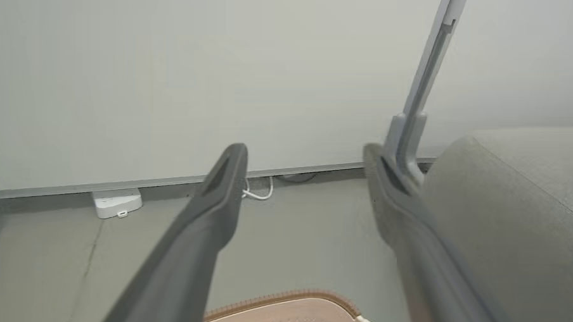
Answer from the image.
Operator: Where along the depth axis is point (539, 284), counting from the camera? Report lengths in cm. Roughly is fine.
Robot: 40 cm
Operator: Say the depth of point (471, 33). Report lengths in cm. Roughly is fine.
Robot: 72 cm
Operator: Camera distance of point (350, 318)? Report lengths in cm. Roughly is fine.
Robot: 44 cm
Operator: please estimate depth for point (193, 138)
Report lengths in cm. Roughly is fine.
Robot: 70 cm
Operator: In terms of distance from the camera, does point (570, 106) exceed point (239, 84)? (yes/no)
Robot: yes
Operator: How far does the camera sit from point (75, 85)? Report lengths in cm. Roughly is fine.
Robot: 57 cm
